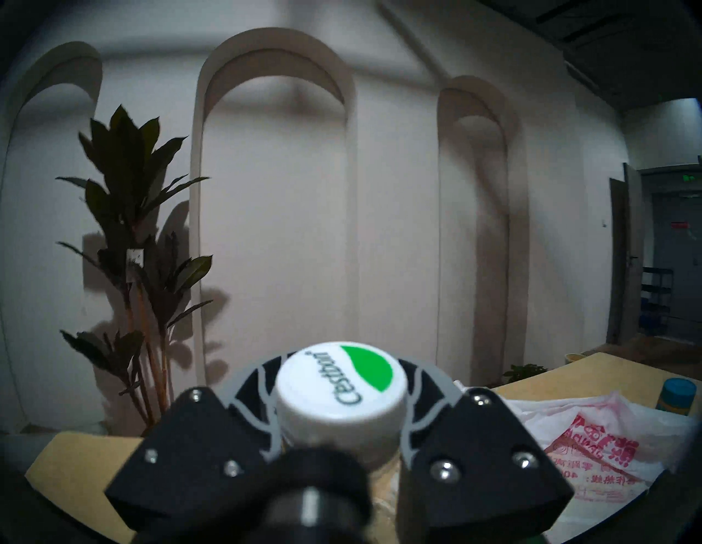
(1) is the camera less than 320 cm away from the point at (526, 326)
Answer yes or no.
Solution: yes
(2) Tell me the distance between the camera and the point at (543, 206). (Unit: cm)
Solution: ~181 cm
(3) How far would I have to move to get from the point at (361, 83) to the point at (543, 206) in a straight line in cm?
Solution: ~155 cm
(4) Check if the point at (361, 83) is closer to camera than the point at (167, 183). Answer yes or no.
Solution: no
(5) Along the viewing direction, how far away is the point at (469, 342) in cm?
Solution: ~189 cm
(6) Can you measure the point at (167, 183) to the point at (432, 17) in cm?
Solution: ~194 cm
